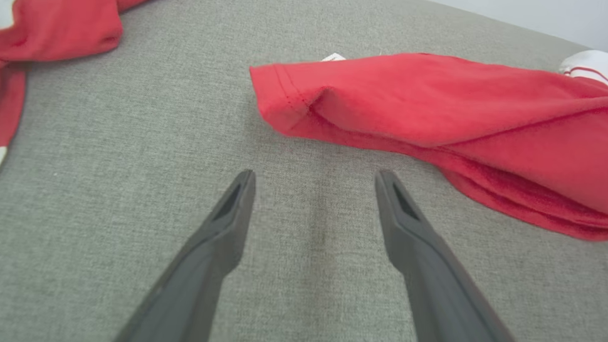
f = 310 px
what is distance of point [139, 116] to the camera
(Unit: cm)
~16.3 cm
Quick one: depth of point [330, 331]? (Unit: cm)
~13.3 cm
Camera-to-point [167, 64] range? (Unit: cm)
~18.6 cm
